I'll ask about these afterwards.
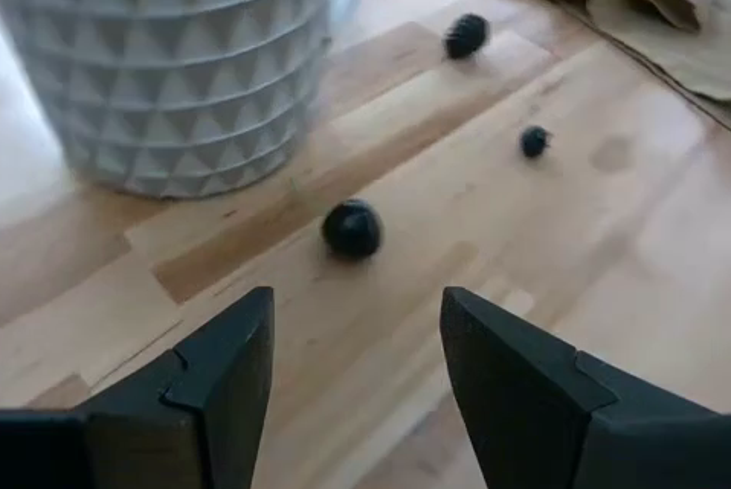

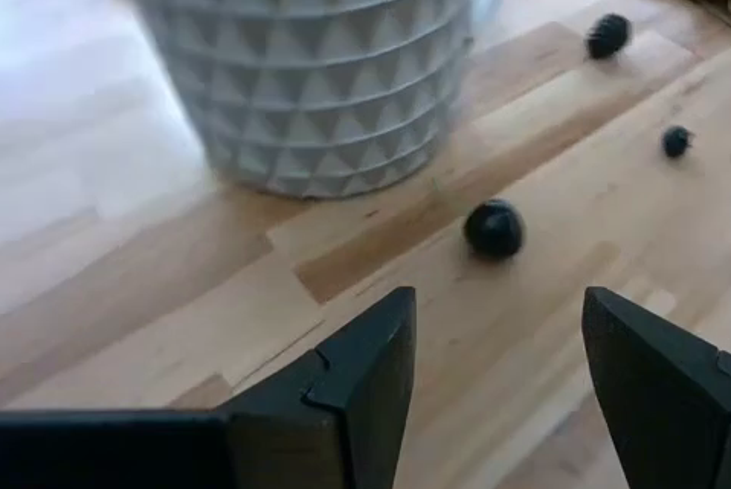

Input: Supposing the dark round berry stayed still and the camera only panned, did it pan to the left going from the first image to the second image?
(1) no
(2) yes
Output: (2) yes
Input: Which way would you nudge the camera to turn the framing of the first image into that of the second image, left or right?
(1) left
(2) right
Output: (1) left
